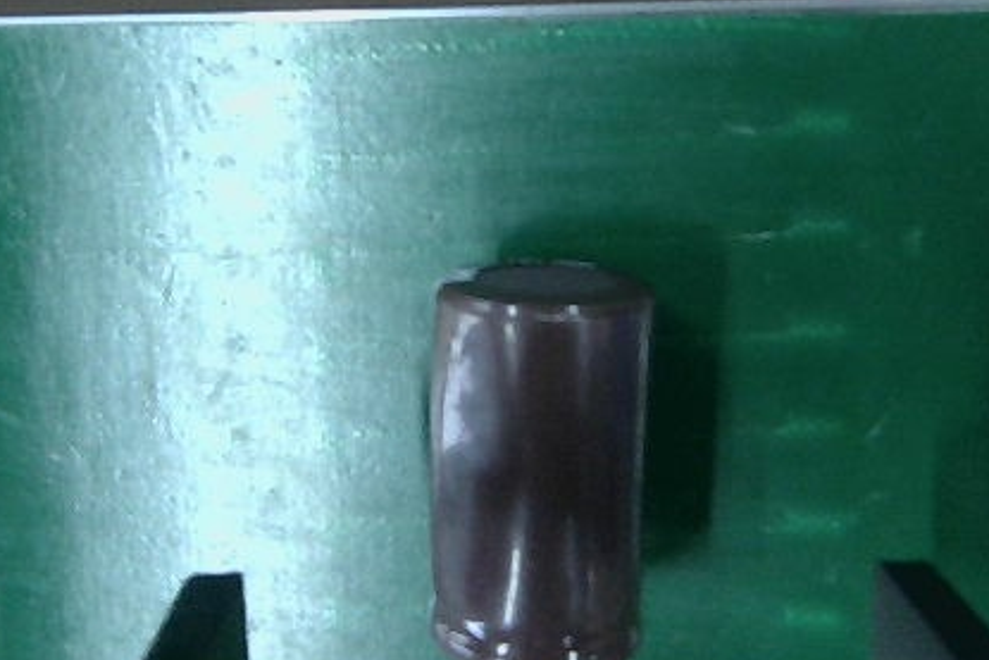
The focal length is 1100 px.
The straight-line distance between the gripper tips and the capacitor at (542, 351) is 4.0 centimetres.
